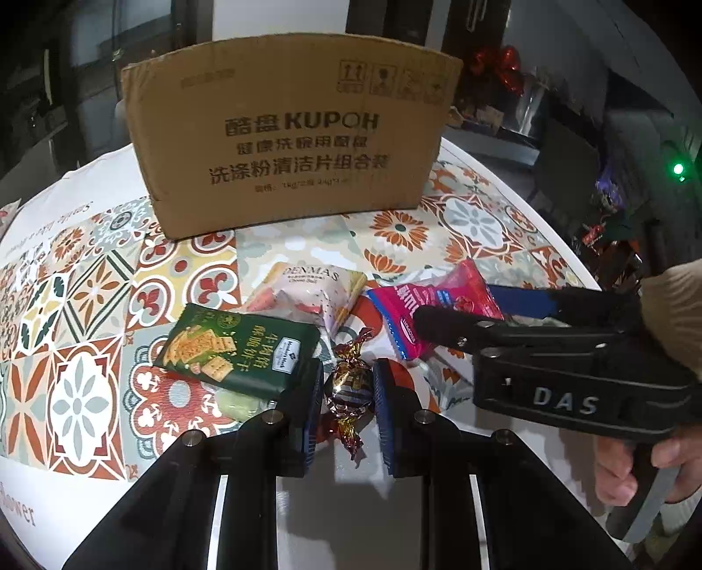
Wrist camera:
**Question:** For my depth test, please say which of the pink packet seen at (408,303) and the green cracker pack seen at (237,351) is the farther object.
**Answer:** the pink packet

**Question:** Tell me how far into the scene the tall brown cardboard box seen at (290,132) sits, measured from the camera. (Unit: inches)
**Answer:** 5.9 inches

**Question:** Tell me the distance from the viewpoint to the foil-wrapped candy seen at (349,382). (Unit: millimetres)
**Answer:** 117 millimetres

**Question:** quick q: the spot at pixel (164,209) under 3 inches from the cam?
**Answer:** no

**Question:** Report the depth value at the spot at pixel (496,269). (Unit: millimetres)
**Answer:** 209 millimetres

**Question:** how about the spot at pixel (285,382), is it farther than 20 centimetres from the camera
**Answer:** no

